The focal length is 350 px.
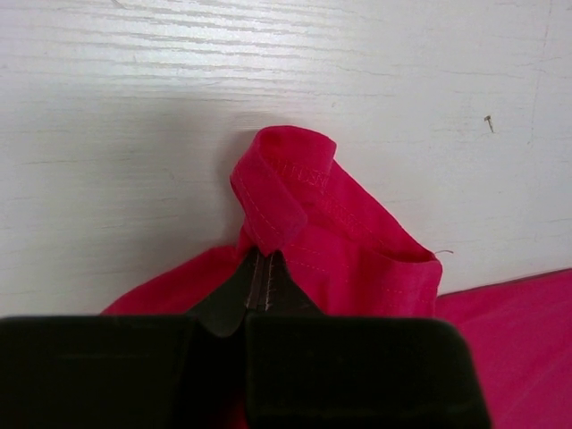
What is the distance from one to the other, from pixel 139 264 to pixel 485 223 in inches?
7.25

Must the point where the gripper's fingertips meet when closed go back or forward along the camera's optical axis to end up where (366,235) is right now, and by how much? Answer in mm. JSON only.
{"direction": "forward", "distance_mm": 22}

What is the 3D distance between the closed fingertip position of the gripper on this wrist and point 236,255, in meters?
0.01

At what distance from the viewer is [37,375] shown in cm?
3.1

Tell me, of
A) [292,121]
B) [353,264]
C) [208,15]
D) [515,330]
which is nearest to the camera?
[208,15]

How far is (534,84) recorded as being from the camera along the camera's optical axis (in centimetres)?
17.6

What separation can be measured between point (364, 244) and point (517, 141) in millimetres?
101

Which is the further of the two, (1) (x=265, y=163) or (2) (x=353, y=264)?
(2) (x=353, y=264)

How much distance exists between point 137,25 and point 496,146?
0.18 m

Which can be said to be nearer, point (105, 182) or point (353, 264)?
point (105, 182)

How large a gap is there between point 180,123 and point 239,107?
25 mm

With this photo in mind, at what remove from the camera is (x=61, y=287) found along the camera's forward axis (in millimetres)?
148

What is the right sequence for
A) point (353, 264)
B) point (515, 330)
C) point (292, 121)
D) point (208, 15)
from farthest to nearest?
point (515, 330), point (353, 264), point (292, 121), point (208, 15)

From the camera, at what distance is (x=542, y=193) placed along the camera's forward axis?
20.1cm

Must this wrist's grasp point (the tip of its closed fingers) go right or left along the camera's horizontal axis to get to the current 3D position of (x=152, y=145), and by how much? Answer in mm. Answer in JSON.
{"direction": "left", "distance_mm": 45}

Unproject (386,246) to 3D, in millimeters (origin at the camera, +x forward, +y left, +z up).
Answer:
(175, -54, -14)

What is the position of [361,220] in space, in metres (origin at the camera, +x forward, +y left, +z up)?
(0.169, -0.040, -0.001)

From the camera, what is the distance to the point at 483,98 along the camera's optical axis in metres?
0.17

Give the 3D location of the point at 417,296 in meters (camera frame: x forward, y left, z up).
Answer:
(0.180, -0.071, -0.040)

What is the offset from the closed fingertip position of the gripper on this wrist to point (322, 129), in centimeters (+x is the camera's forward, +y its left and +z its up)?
(0.5, -2.4, 5.6)

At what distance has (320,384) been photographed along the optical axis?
30 mm

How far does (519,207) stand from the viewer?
0.656ft

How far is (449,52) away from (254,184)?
4.31 inches

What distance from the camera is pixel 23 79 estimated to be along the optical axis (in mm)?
122

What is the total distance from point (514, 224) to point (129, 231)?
0.683 feet

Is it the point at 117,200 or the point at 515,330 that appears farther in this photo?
the point at 515,330

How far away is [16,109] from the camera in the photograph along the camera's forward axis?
124 millimetres
